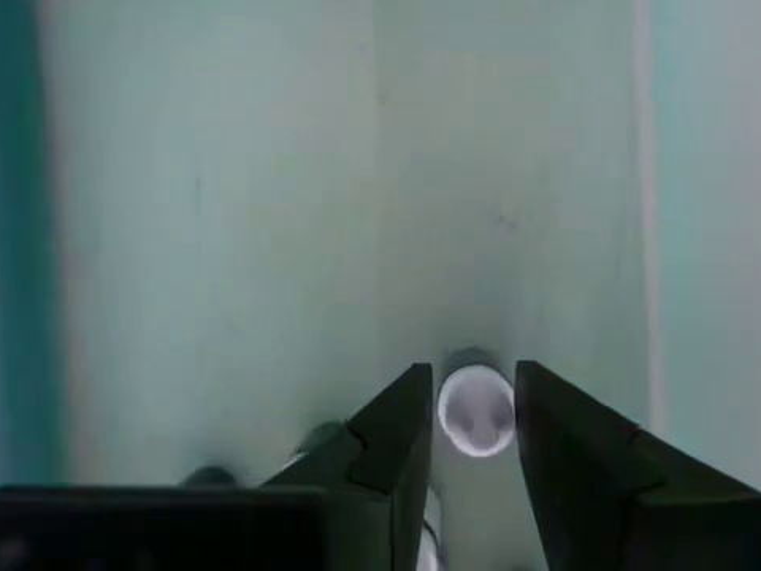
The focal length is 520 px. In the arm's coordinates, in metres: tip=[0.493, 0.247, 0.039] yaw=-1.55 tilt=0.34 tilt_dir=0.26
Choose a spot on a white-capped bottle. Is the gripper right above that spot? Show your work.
White-capped bottle: pixel (474, 408)
Spot straight below the gripper: (475, 379)
Error right in the image ≈ 0.000 m
Error up in the image ≈ -0.005 m
Image right, in the arm's axes = (cos(yaw), sin(yaw)) = (cos(-1.55), sin(-1.55)) = (0.021, -1.000)
Image up, in the arm's axes = (-sin(yaw), cos(yaw)) = (1.000, 0.021)
Move = error right × image right + error up × image up = 0.000 × (0.021, -1.000) + (-0.005) × (1.000, 0.021) = (-0.005, 0.000) m
Target = tip + move = (0.493, 0.247) + (-0.005, 0.000) = (0.488, 0.247) m
Distance to move = √((-0.005)² + 0.000²) = 0.005 m
Lined up (within 0.02 m)? 0.005 < 0.02, so yes
